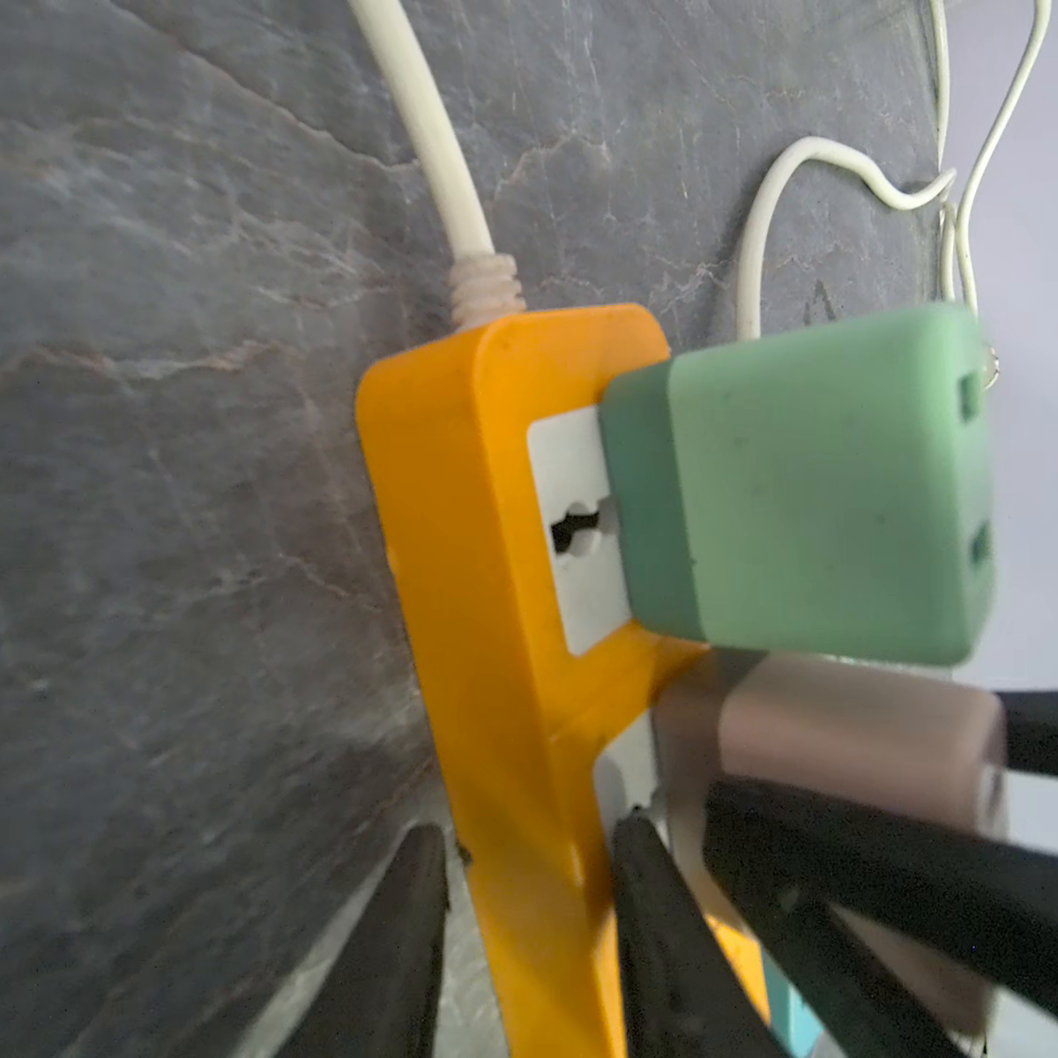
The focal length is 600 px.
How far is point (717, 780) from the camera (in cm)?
9.4
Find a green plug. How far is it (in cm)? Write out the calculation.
Pixel: (796, 453)
Opposite edges: (792, 332), (802, 650)
Size in pixels = sqrt((802 - 792)^2 + (650 - 332)^2) = 318 px
Real size: about 3.9 cm
Distance = focal length * real size / size in pixels = 600 * 3.9 / 318 = 7.4 cm
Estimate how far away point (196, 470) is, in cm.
8.3
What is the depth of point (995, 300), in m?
0.439
